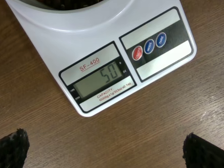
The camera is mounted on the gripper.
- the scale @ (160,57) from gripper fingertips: 12.1 cm
